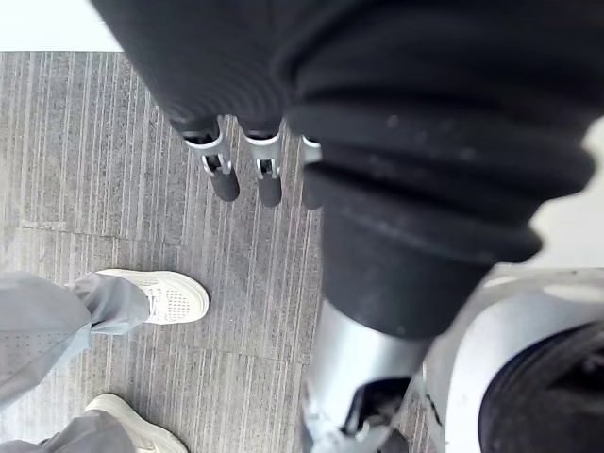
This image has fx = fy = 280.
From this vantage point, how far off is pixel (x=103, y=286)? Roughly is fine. About 46 centimeters.
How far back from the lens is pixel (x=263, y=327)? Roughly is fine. About 56 centimeters.
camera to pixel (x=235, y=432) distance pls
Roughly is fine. About 57 centimeters.
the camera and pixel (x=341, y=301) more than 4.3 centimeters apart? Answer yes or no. Yes.
